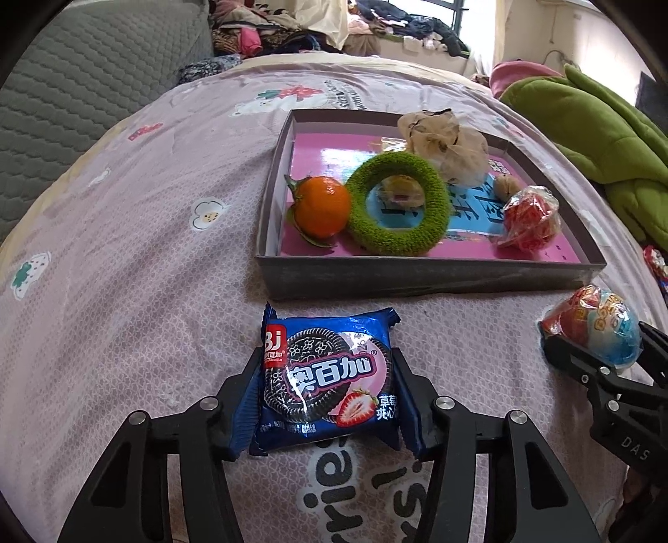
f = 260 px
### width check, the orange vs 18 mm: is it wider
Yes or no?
yes

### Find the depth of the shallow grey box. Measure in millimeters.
130

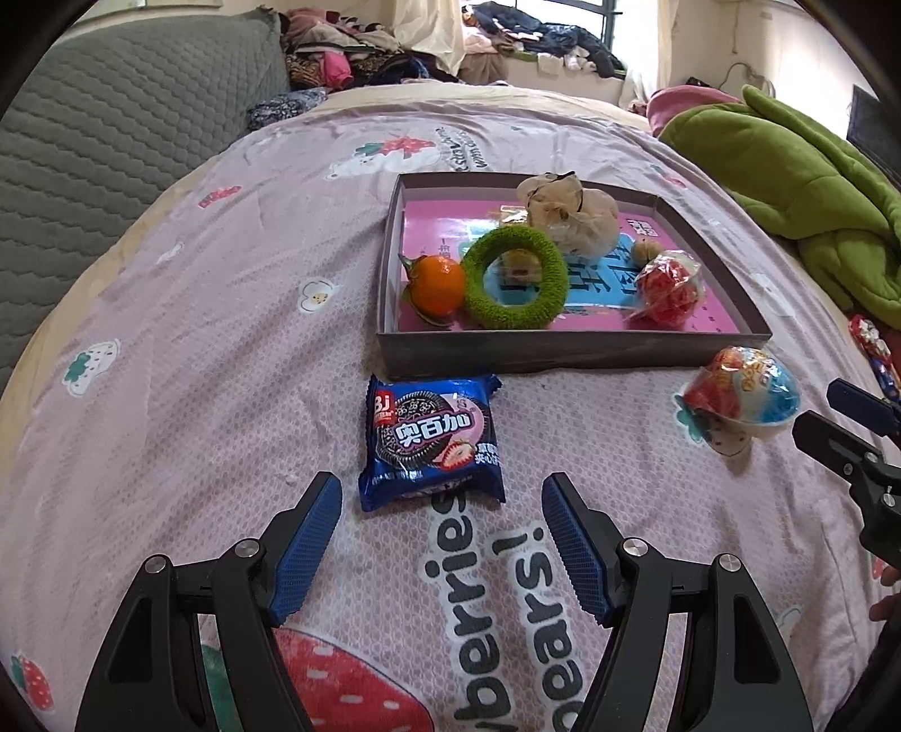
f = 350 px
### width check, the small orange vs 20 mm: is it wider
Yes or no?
yes

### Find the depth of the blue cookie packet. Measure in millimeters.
153

